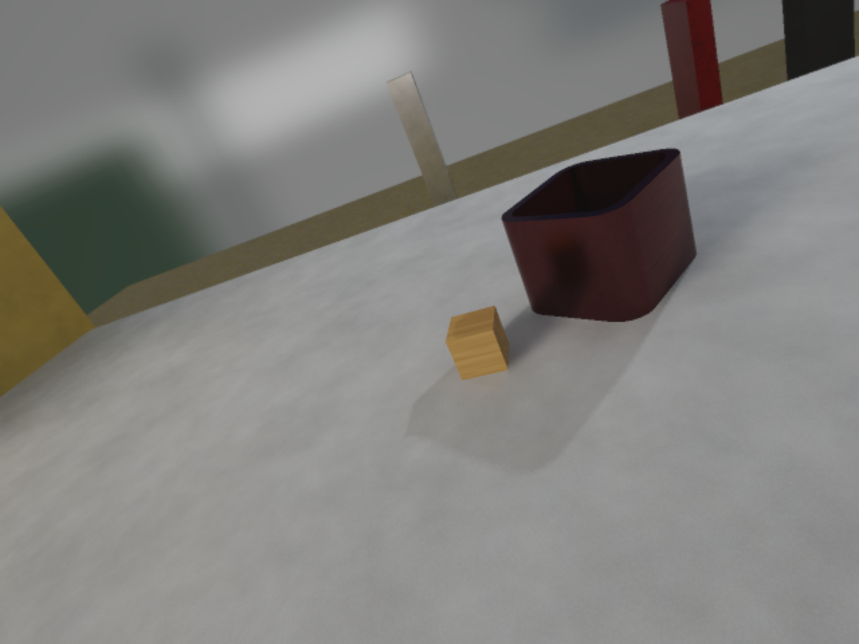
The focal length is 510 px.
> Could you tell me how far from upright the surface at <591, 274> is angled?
0 deg.
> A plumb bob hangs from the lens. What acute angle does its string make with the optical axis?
65 deg.
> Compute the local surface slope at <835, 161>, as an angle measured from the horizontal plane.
0 deg.
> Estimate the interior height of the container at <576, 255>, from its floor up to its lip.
59 millimetres.
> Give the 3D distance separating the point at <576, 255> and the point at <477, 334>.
70 millimetres.
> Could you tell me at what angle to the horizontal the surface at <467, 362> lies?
90 deg.
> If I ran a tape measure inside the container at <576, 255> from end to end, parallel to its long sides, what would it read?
78 millimetres.
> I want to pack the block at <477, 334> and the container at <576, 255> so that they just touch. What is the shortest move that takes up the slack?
33 millimetres.
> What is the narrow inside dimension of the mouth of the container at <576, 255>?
70 millimetres.
